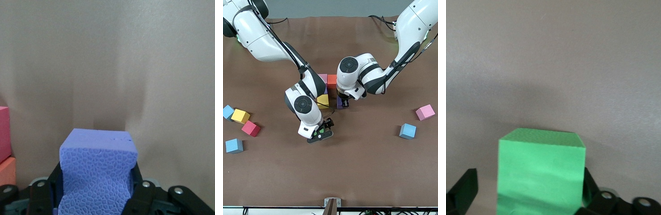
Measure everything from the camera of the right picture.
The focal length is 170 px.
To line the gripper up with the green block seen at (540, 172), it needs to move 1 cm right.
